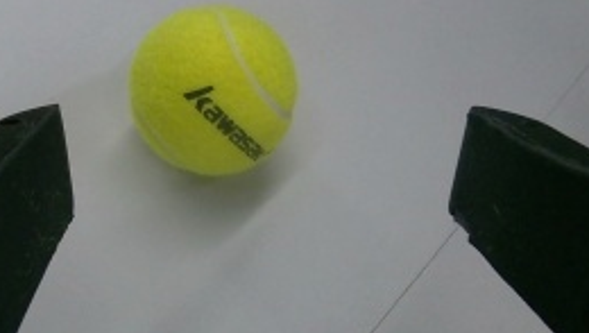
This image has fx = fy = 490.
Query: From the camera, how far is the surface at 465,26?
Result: 0.319 meters
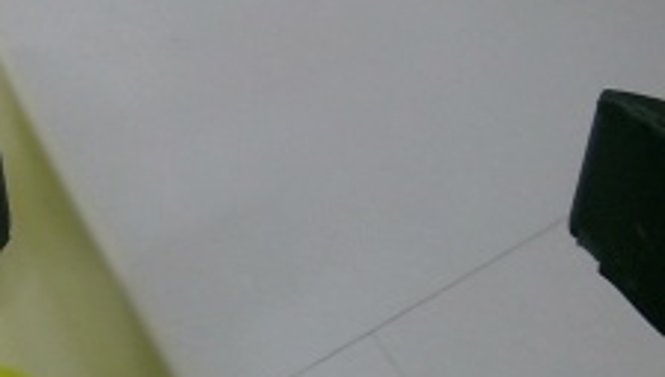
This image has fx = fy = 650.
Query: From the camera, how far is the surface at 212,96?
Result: 0.285 meters
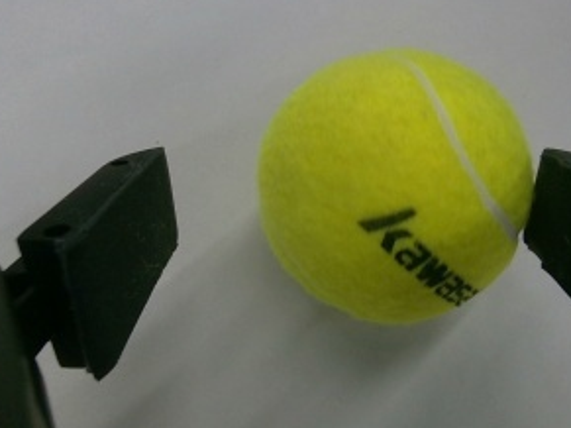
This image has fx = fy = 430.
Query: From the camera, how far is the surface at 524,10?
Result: 0.178 meters
